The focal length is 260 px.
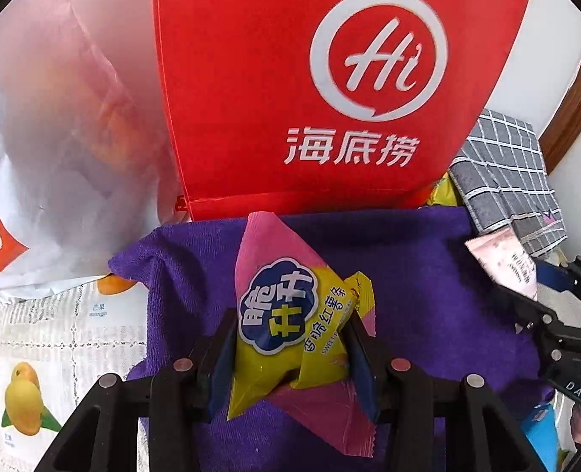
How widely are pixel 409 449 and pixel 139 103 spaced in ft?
0.846

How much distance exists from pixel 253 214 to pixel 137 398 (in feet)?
0.330

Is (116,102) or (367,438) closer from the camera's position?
(367,438)

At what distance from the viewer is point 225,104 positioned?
0.388ft

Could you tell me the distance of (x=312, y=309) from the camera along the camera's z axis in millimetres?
89

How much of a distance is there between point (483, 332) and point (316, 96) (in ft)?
0.780

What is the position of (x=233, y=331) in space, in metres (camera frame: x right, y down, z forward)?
(-0.022, 0.037, 0.096)

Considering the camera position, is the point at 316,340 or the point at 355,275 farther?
the point at 355,275

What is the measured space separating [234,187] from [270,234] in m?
0.067

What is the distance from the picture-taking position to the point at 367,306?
0.134 m

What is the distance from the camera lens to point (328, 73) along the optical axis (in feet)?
0.374

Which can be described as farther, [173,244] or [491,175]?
[491,175]

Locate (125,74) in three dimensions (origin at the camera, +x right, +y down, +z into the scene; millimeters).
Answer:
(-137, -138, 155)

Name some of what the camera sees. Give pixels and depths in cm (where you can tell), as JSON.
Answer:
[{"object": "white plastic bag", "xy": [41, 131]}, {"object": "red paper bag", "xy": [329, 81], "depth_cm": 11.8}, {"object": "purple cloth", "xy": [414, 276], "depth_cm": 20.8}, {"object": "fruit-print tablecloth", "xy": [49, 343]}]

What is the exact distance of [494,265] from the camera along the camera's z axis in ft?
0.458

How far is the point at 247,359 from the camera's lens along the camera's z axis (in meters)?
0.089

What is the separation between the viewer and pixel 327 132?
0.483ft

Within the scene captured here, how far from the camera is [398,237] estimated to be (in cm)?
21.7
